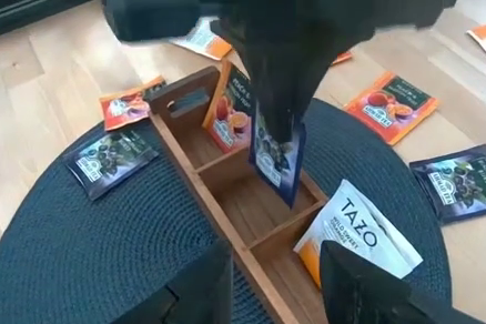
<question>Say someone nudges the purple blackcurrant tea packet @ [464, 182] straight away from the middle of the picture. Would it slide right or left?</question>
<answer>right</answer>
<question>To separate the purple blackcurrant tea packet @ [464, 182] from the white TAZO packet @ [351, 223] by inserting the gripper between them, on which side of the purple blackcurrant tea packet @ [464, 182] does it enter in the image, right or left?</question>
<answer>left</answer>
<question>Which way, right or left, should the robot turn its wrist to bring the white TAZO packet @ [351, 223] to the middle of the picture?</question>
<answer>right</answer>
